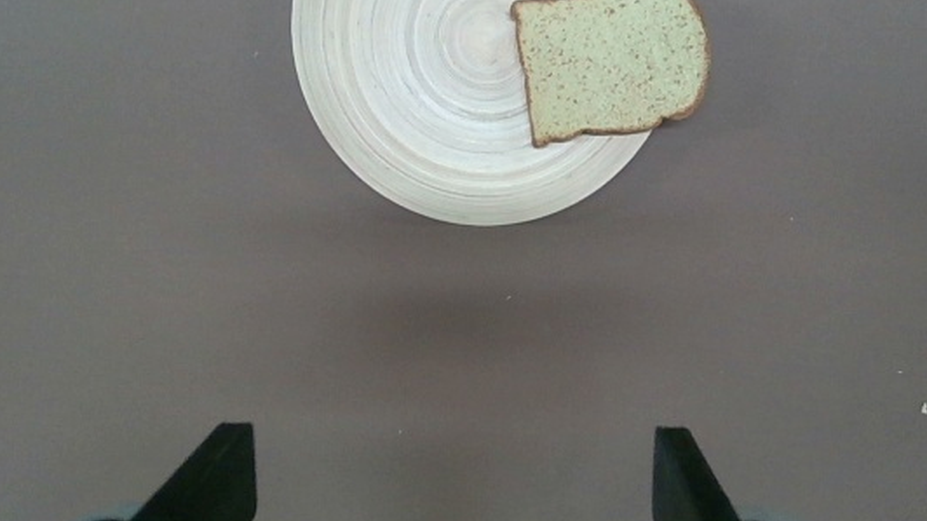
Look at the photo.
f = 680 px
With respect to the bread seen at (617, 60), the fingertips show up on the left side of the frame.
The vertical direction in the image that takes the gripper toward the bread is up.
